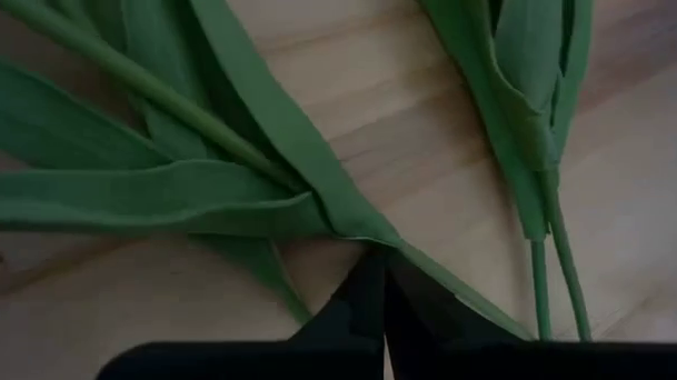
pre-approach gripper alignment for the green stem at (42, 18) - 2.8 in to the left, then 2.6 in up
